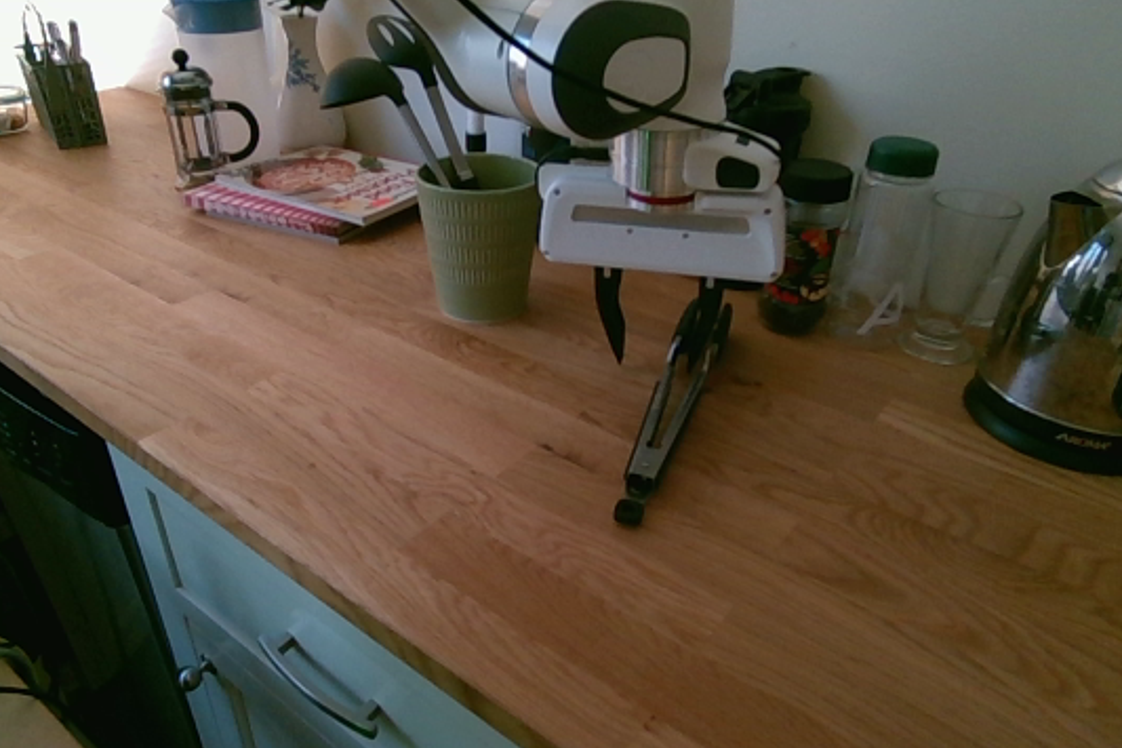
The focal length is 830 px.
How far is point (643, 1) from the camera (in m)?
0.52
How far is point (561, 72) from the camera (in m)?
0.51
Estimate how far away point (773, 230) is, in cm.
62.1
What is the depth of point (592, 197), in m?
0.66
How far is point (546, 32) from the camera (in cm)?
51.1
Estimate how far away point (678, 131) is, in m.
0.59
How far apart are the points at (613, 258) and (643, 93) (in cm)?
17.2
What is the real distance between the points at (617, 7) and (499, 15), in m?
0.09
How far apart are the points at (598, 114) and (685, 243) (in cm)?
16.5
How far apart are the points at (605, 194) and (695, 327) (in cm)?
13.6
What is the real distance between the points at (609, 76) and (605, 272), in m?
0.21
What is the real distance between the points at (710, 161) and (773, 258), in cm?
9.3
